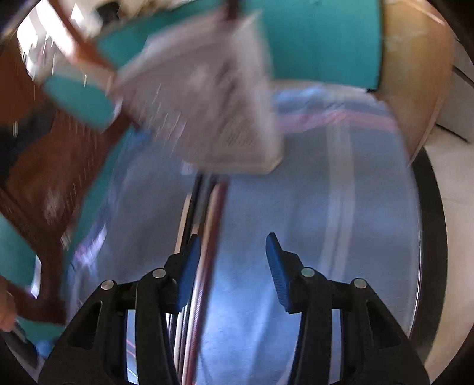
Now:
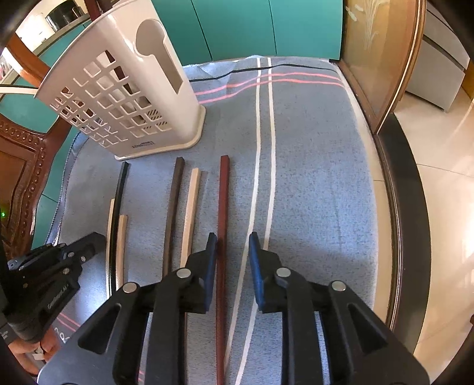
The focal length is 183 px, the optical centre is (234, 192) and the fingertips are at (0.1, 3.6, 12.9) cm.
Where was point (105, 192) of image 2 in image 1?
[170, 202]
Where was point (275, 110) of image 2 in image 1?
[346, 150]
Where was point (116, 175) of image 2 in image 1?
[185, 186]
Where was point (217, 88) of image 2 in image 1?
[292, 119]
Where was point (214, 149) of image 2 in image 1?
[292, 177]
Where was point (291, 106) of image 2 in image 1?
[359, 147]
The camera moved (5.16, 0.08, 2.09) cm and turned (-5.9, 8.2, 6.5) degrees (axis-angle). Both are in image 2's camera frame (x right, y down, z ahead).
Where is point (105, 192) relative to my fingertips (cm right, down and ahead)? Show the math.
In image 1: (170, 202)
Lens distortion: too large to triangulate
Estimated depth ~ 18.8 cm
Right of the camera ~ -16.3 cm
Down from the camera ~ 0.1 cm
Offset = (right, down, depth) - fingertips = (-16.3, 0.1, 18.8) - (0.1, 3.6, 12.9) = (-16.4, -3.5, 5.9) cm
If I closed now, would that point be between the fingertips? no
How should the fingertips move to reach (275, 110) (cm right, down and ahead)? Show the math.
In image 1: (346, 150)
Lens distortion: too large to triangulate
Estimated depth ~ 15.5 cm
Right of the camera ~ 3.8 cm
Down from the camera ~ -7.6 cm
Offset = (right, down, depth) - fingertips = (3.8, -7.6, 15.5) - (0.1, 3.6, 12.9) = (3.7, -11.2, 2.6) cm
If I closed now, would that point be between the fingertips? no
